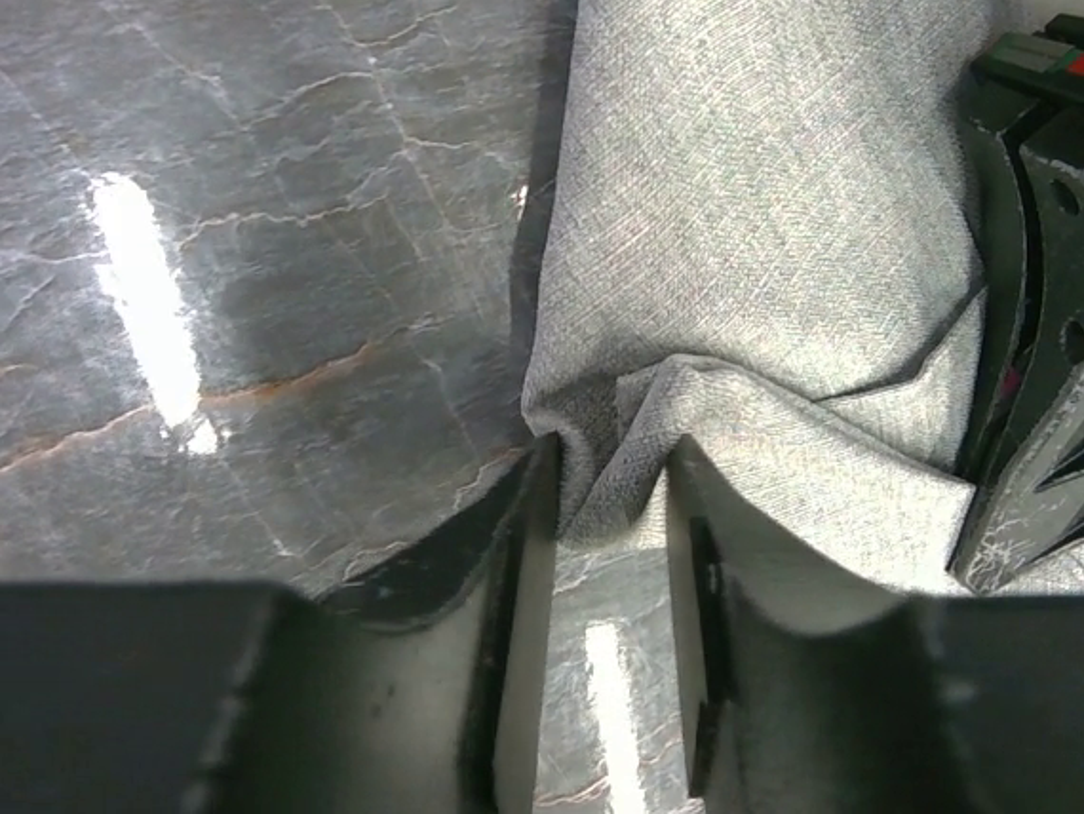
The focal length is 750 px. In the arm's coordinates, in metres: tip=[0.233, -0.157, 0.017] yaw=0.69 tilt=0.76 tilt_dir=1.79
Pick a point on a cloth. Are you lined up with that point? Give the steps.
Cloth: pixel (763, 267)
Spot straight below the gripper: (611, 454)
Gap right in the image ≈ 0.038 m
Gap up in the image ≈ 0.035 m
Image right, in the arm's axes = (cos(yaw), sin(yaw)) = (cos(0.69), sin(0.69)) = (0.771, 0.637)
Image up, in the arm's axes = (-sin(yaw), cos(yaw)) = (-0.637, 0.771)
Move = gap right * image right + gap up * image up = 0.038 * (0.771, 0.637) + 0.035 * (-0.637, 0.771) = (0.007, 0.051) m
Target = tip + move = (0.233, -0.157) + (0.007, 0.051) = (0.240, -0.106) m
Distance to move = sqrt(0.007^2 + 0.051^2) = 0.051 m
Lined up (within 0.02 m)? 0.051 >= 0.02, so no
